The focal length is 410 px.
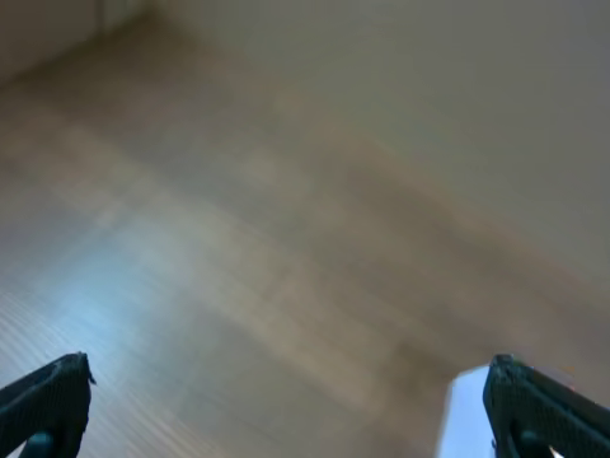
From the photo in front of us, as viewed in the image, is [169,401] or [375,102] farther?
[375,102]

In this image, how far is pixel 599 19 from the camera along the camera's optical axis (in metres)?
0.437

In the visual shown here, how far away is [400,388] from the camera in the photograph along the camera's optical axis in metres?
0.498

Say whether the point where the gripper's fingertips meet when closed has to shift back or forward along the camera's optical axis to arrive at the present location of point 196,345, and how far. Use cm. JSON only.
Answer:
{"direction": "forward", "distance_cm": 35.8}

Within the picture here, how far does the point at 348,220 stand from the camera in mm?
611

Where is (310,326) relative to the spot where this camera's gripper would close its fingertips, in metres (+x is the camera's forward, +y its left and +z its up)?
(0.411, -0.011, -0.085)

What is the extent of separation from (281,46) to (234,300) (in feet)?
1.321

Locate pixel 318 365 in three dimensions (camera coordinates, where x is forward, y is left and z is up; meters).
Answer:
(0.483, -0.015, -0.160)

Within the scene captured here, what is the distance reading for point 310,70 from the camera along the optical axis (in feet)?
2.119

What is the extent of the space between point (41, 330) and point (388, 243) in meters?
0.449

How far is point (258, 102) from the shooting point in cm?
69.0

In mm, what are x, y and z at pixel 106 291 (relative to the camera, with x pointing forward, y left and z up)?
(454, 224, -71)

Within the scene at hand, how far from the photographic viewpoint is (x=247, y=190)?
1.922ft

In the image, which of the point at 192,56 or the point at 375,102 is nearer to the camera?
the point at 375,102

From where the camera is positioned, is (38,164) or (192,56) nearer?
(38,164)

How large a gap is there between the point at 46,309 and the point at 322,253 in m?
0.334

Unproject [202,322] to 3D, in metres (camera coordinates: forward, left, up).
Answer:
(0.468, 0.118, -0.107)

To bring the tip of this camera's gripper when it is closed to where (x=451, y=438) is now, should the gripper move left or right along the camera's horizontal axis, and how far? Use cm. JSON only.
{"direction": "right", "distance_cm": 16.5}

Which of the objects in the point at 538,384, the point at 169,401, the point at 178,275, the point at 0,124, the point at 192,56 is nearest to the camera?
the point at 538,384

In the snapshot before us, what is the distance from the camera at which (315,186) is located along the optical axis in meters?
0.628

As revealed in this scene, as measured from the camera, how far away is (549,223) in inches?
24.72

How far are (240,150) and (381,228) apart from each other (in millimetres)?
242

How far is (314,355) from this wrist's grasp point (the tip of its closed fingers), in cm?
41.0

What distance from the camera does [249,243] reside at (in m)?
0.542

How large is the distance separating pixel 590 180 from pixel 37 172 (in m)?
0.718

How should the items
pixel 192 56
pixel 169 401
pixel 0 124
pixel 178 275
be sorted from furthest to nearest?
pixel 192 56 → pixel 0 124 → pixel 178 275 → pixel 169 401

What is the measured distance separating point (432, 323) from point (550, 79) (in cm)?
33.4
